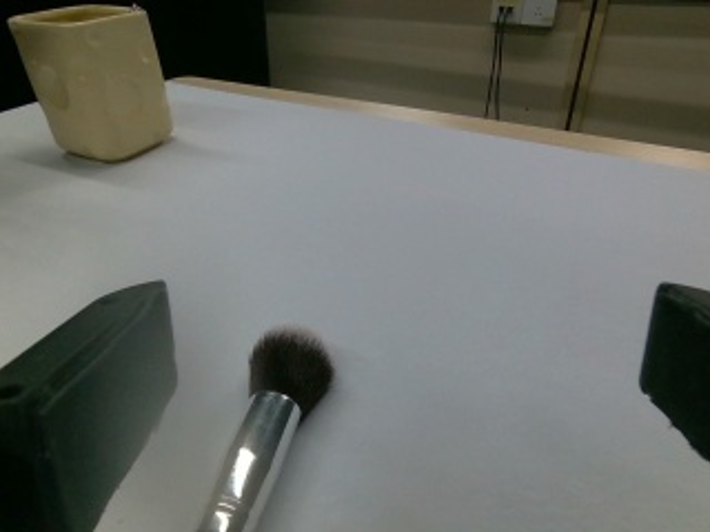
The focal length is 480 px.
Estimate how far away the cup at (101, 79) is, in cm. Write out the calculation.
True span ≈ 9.8 cm
Edge pixels: (36, 97), (158, 65)
Span in pixels = √((158 − 36)² + (97 − 65)²) = 126 px
Distance from the camera = focal length × true span ÷ span in pixels = 480 × 9.8 ÷ 126 = 37.3 cm
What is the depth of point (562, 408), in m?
0.19
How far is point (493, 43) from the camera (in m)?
1.39
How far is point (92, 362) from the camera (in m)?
0.06
